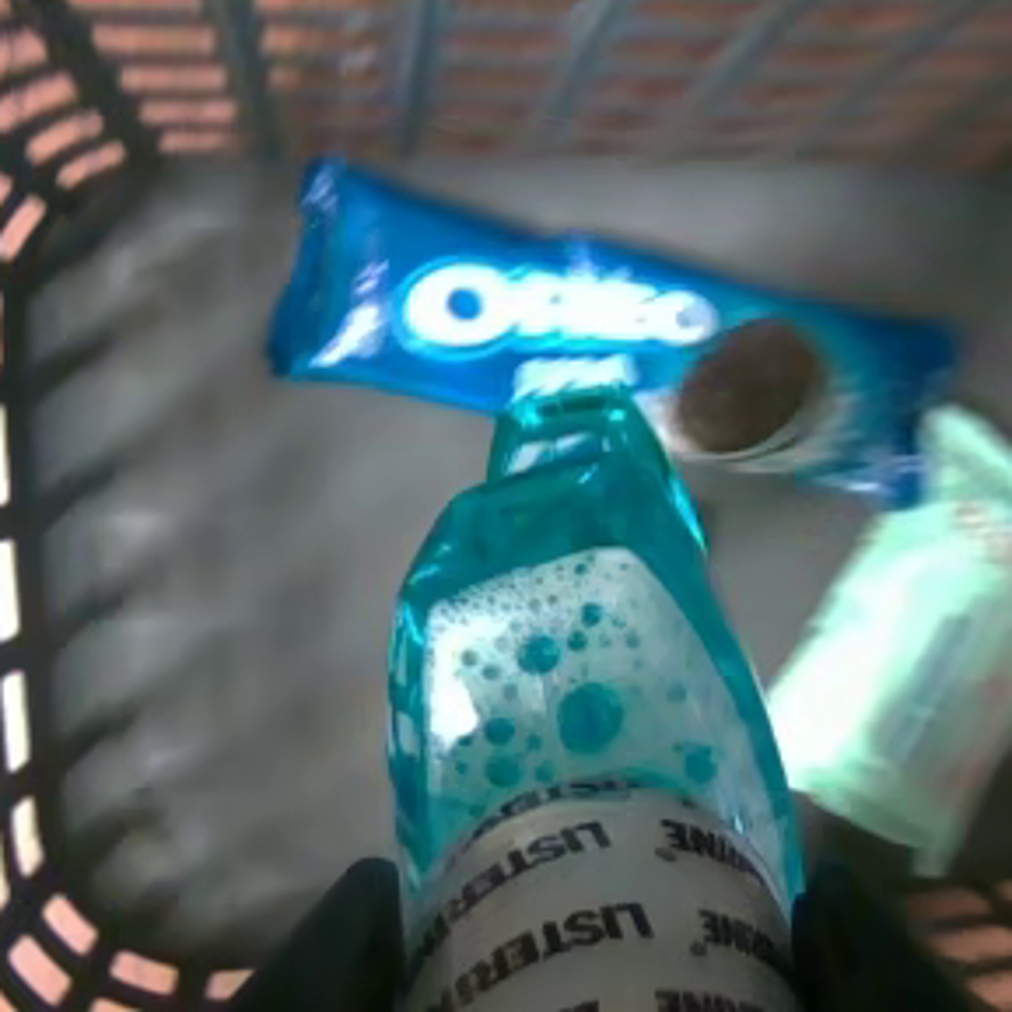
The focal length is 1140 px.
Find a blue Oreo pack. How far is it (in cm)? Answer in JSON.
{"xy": [474, 313], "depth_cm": 31.5}
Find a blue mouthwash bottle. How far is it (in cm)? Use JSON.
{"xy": [576, 677], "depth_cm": 10.1}
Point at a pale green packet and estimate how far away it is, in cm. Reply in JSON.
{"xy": [971, 586], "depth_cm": 35.5}
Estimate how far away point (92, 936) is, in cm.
31.3
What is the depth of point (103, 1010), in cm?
29.4
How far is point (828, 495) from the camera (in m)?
0.36
